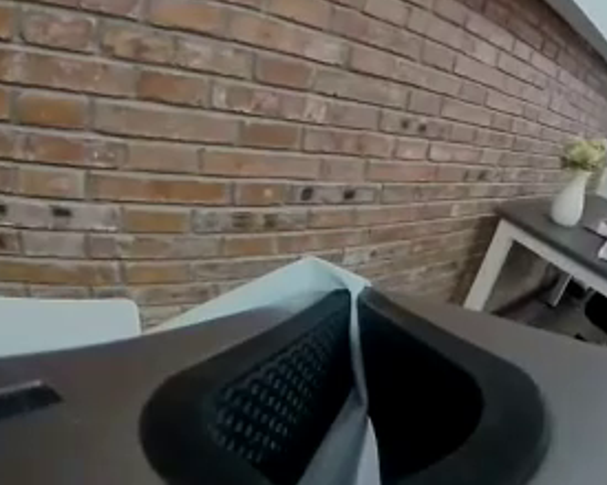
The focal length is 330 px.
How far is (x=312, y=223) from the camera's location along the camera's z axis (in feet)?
2.454

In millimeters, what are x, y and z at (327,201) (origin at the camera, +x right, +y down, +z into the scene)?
(52, -87, 730)

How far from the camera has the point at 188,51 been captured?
1.482ft

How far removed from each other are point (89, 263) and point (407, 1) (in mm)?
796

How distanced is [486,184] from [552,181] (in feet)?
1.947

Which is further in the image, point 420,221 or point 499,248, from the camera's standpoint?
point 499,248

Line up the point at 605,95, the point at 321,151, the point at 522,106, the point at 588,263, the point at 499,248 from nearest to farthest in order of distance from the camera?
1. the point at 321,151
2. the point at 588,263
3. the point at 522,106
4. the point at 499,248
5. the point at 605,95

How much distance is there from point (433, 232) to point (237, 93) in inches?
28.27

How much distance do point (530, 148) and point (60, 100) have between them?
53.05 inches

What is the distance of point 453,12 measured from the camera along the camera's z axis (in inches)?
22.88

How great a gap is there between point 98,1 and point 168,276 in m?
0.496

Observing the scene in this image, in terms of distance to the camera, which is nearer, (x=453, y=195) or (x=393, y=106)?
(x=393, y=106)

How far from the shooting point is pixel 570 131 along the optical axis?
1.123 m

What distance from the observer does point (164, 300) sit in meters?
0.700

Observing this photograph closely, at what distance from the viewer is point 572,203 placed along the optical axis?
89.2 cm

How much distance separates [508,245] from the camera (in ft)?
3.277

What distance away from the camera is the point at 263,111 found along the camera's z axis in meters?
0.557

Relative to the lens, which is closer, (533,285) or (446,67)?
(446,67)

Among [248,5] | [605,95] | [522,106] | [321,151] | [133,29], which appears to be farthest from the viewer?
[605,95]

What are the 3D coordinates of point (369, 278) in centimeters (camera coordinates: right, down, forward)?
(18.1, 10.5, 94.5)

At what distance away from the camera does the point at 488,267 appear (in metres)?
1.081

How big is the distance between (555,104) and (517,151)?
0.908 feet

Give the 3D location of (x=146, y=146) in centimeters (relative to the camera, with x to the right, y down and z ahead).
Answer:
(-25.8, -14.2, 51.5)
